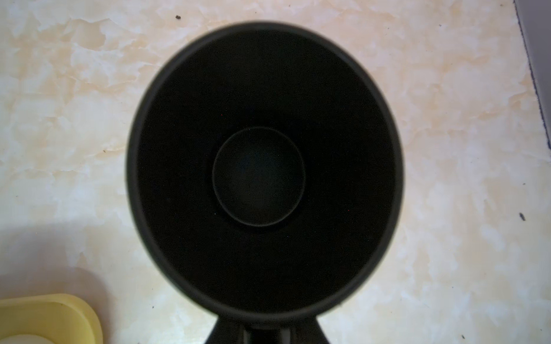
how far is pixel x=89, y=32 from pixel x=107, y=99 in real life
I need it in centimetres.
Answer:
Approximately 6.4 centimetres
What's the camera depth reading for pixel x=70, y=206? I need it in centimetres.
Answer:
Approximately 15.4 centimetres
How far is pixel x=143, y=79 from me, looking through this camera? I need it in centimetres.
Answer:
Approximately 16.9 centimetres
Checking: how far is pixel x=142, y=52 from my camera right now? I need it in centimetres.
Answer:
Approximately 17.1 centimetres
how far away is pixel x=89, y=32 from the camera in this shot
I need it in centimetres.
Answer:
Approximately 16.7 centimetres
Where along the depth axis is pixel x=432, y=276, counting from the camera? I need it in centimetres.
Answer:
Approximately 18.2 centimetres
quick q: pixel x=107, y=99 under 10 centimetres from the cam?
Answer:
No
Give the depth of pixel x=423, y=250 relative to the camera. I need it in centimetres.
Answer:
Approximately 18.3 centimetres
